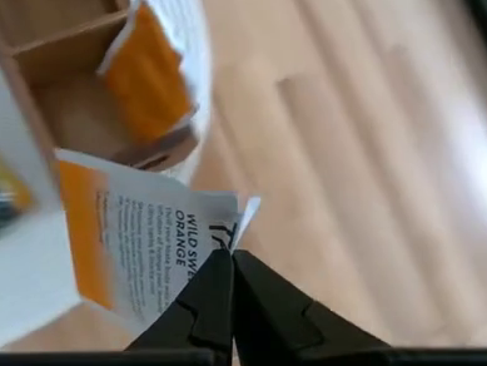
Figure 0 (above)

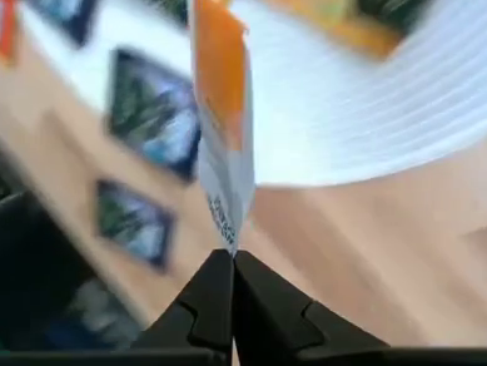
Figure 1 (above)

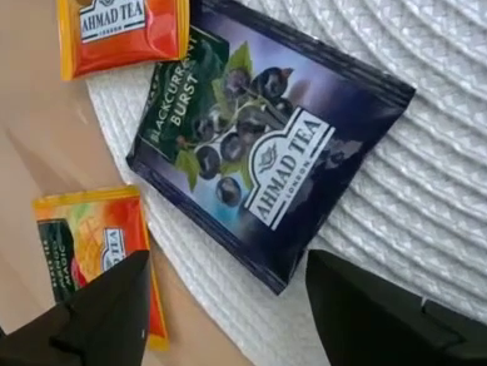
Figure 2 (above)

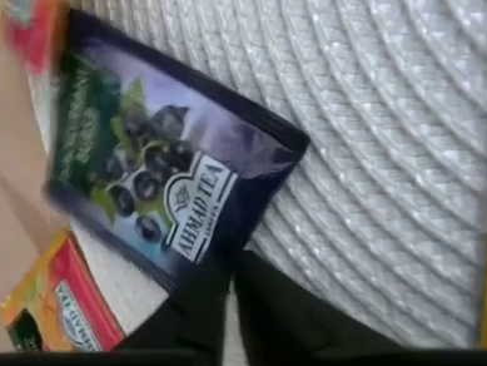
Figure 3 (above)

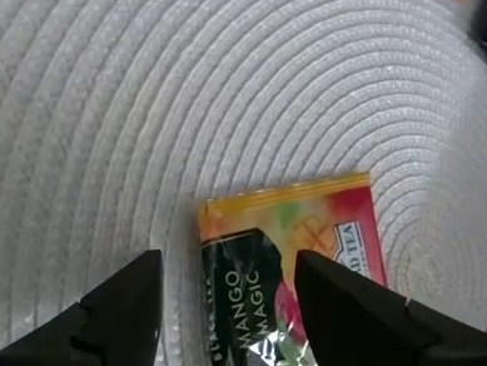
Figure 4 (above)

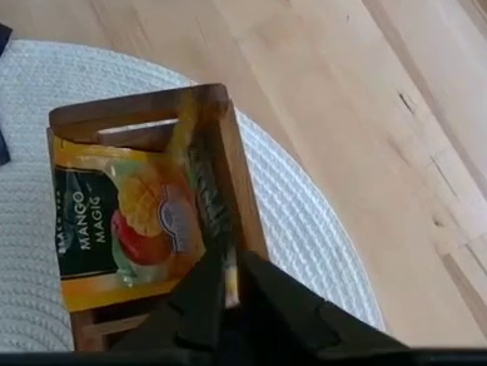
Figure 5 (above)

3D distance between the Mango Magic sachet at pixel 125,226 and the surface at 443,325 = 17 centimeters
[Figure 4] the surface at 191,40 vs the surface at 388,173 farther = the surface at 388,173
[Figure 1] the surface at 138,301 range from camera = 37 centimeters
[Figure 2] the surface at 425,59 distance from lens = 10 centimeters
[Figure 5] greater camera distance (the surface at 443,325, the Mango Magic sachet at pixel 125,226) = the surface at 443,325
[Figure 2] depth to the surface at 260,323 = 14 centimeters
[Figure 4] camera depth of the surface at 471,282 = 19 centimeters
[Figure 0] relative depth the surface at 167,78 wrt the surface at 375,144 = -11 centimeters
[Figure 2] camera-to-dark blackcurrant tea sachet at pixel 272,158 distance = 12 centimeters
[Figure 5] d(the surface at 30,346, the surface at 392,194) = 20 centimeters
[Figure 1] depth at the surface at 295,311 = 7 centimeters
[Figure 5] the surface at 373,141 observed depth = 24 centimeters
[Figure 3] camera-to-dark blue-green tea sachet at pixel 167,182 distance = 10 centimeters
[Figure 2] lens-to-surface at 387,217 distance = 11 centimeters
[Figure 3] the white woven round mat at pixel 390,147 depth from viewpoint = 8 centimeters
